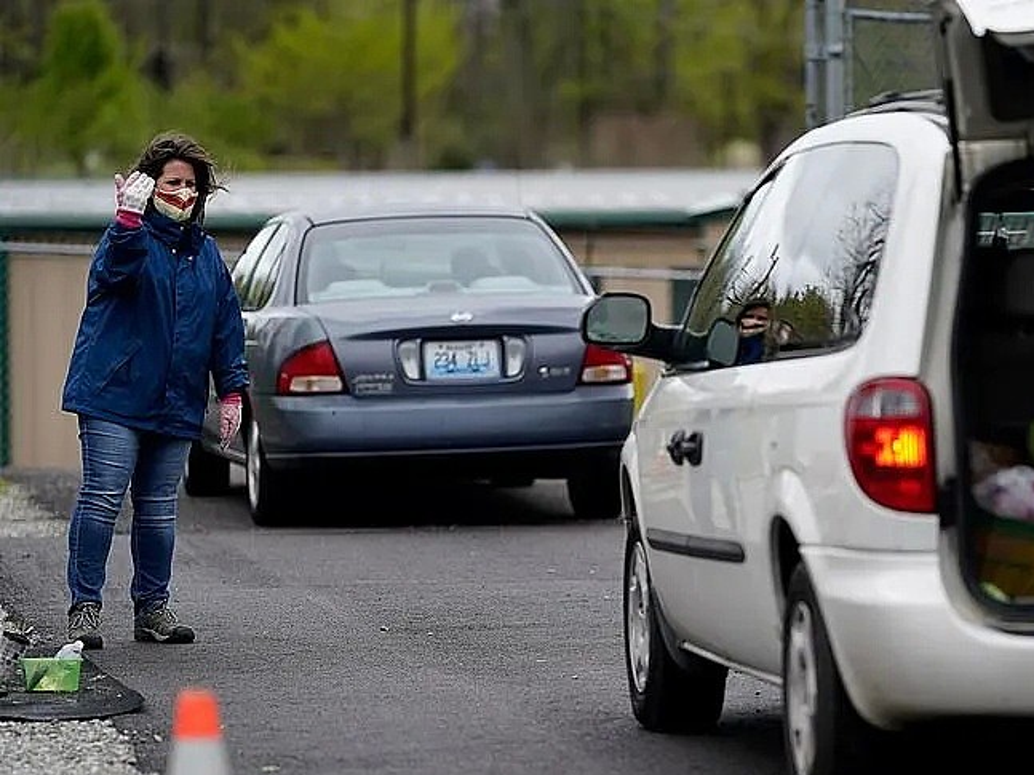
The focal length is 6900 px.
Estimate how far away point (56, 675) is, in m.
21.016
